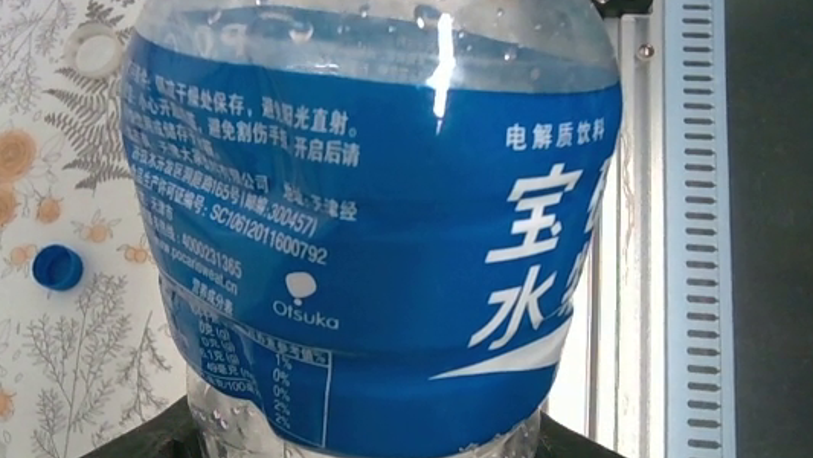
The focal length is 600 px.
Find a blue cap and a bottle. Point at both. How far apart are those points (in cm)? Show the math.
Blue cap: at (57, 267), depth ≈ 41.1 cm
Bottle: at (371, 130), depth ≈ 5.6 cm
Gap across the image ≈ 20.7 cm
Depth gap = 41.1 − 5.6 = 35.5 cm
Straight-line distance = √(gap across the image² + depth gap²) = √(20.7² + 35.5²) = 41.1 cm
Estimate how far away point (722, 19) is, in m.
0.409
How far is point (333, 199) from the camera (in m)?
0.060
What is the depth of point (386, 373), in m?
0.071
